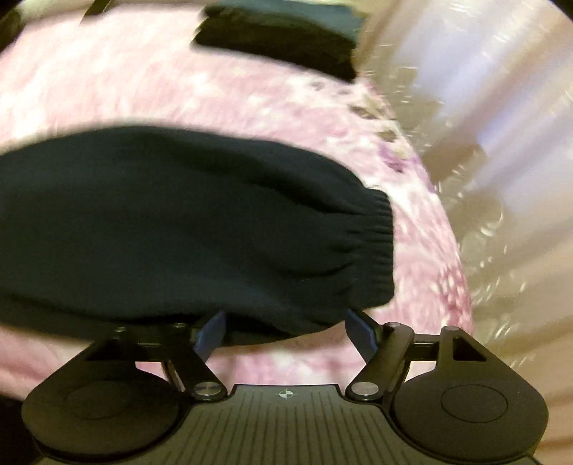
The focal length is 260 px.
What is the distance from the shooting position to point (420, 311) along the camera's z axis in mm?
233

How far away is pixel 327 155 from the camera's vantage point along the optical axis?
30.2 centimetres

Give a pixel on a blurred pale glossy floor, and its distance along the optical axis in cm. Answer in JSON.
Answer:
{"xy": [501, 150], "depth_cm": 59.5}

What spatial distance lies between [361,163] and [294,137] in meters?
0.09

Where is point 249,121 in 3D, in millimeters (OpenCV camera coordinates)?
(-40, -148, 288)

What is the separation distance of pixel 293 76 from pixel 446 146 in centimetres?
75.6

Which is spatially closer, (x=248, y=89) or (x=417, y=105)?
(x=248, y=89)

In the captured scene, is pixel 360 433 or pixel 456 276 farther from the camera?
pixel 456 276

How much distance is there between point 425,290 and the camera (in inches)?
9.80

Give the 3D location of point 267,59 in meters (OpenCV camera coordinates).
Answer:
(-0.028, -0.327, 0.382)

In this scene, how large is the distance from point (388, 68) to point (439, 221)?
47.23 inches

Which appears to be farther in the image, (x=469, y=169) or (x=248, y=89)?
(x=469, y=169)

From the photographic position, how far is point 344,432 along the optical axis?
0.04 metres

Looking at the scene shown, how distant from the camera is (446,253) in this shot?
0.30 m

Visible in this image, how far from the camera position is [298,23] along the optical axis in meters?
0.35

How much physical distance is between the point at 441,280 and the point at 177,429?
1.004 ft

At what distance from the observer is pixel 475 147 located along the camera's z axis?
0.70m

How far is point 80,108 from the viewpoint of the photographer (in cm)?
22.4
